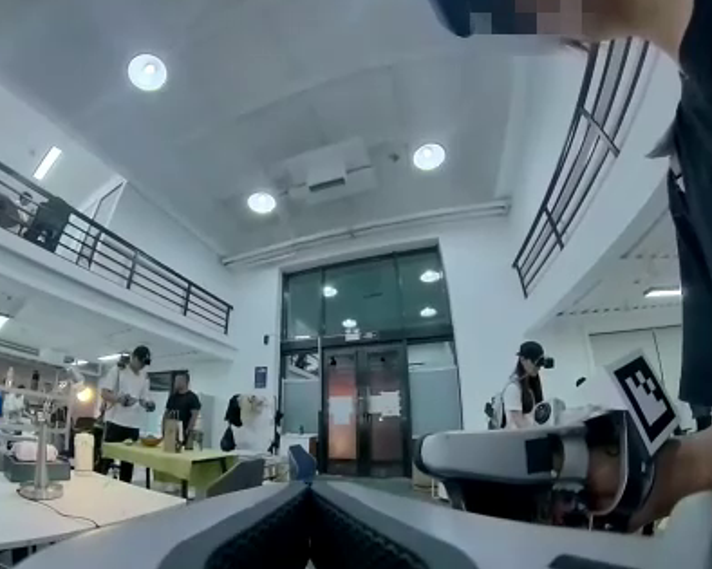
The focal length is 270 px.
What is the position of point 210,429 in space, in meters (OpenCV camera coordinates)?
(-3.017, 2.954, 4.622)

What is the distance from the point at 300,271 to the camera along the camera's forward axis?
6.358 m

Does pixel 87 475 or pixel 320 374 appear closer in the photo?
pixel 87 475

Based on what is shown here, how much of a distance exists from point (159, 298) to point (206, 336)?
1.139 metres

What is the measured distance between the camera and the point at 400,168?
5304mm

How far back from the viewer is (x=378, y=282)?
19.150 feet

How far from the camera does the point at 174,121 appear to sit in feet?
12.857

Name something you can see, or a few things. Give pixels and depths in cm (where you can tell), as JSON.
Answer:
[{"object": "white table", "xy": [17, 512]}, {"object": "small lit desk lamp", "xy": [42, 447]}, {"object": "green table", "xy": [170, 456], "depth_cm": 142.3}]

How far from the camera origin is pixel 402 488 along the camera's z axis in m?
3.392

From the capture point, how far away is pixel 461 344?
15.457 ft

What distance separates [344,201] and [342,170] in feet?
3.820

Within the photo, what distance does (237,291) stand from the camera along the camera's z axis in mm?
6091

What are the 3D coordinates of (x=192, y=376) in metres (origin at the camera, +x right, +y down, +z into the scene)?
(-3.762, 2.017, 5.319)

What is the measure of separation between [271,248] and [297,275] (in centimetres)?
89.7

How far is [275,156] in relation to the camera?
4946 millimetres

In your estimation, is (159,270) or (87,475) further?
(159,270)

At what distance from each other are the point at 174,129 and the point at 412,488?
7.050 meters

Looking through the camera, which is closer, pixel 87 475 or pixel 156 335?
pixel 87 475
